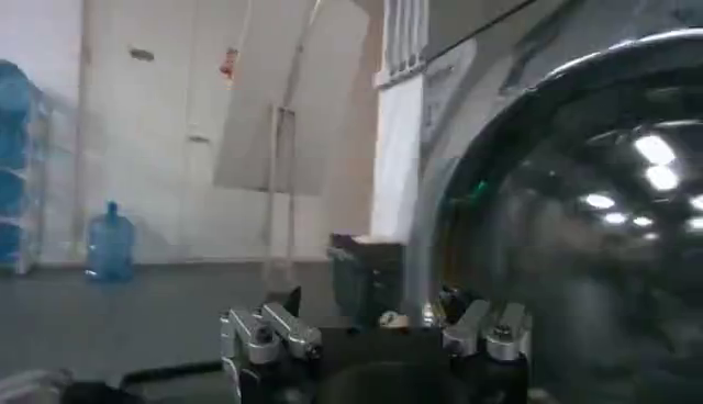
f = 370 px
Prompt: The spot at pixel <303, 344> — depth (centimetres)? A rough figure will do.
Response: 13 centimetres.

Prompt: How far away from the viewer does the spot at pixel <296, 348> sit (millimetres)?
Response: 133 millimetres.

